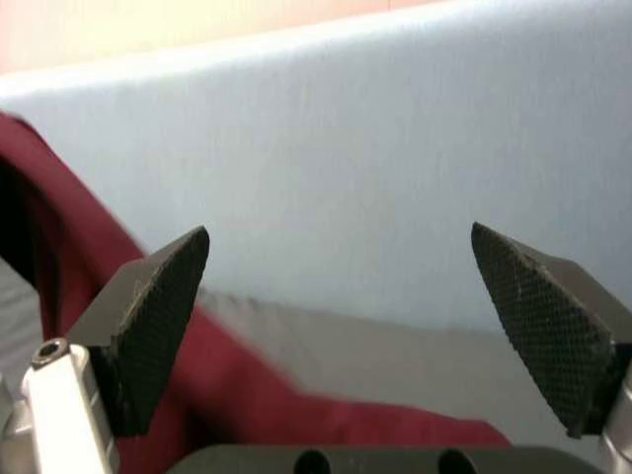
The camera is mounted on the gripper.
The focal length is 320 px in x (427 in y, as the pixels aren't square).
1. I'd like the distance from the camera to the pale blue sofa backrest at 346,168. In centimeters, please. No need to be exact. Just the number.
54
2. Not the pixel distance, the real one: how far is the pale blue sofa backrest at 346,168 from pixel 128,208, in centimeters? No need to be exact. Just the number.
54
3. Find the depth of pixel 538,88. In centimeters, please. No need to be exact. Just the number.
42
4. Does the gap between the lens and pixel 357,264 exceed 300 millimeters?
Yep
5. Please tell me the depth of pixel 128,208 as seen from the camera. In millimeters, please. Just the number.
752
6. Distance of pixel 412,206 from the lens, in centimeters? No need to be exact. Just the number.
52
